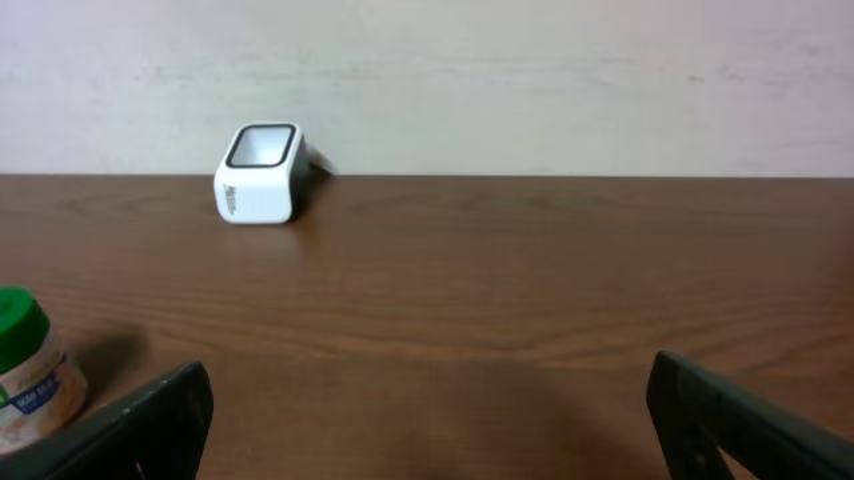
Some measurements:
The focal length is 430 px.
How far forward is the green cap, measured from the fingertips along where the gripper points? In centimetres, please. Approximately 13.3 centimetres.
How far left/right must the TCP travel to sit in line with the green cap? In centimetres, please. 23.3 centimetres left, approximately.
